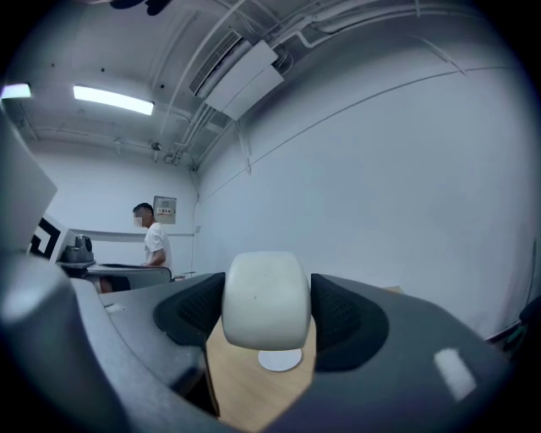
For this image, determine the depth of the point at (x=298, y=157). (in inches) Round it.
~44 inches
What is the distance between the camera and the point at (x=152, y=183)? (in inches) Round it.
~81 inches
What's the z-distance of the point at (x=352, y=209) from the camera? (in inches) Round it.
~32 inches
